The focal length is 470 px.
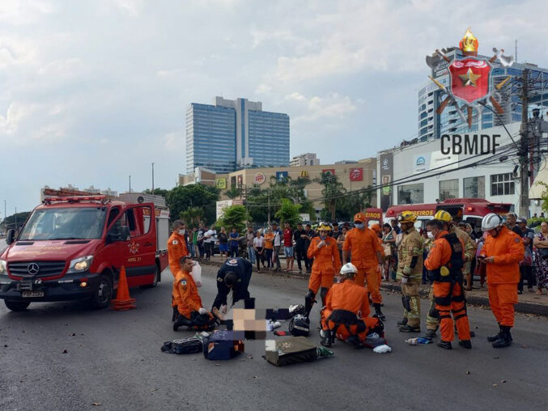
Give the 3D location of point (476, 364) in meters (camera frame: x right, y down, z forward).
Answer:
(2.55, 2.01, 5.95)

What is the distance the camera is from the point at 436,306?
6767 mm

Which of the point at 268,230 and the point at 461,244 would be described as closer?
the point at 461,244

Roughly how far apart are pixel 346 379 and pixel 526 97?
18.8 m

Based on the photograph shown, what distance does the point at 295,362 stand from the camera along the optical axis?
597 cm

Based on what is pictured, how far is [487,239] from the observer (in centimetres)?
706

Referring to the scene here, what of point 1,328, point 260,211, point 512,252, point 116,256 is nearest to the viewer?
point 512,252

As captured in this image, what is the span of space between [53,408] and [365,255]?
221 inches

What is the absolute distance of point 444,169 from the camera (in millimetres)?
40920

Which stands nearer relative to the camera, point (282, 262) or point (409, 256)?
point (409, 256)

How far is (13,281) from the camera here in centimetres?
884

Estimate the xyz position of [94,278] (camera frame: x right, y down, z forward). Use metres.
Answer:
(-3.57, 1.46, 9.21)

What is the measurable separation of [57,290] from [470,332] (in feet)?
24.1

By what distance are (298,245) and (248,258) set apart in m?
4.13

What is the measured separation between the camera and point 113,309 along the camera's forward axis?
386 inches

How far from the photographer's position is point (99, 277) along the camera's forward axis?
940 cm

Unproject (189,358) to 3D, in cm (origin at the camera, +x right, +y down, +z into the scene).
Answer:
(-115, 208, 634)

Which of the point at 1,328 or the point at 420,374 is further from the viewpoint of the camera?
the point at 1,328

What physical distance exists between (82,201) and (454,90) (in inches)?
1248

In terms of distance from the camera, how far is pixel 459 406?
4.58m

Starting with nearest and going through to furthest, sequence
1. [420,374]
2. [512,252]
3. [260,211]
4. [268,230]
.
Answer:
[420,374] < [512,252] < [268,230] < [260,211]

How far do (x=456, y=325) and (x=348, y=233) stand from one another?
2.60 meters

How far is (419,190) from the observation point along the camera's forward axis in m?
44.0
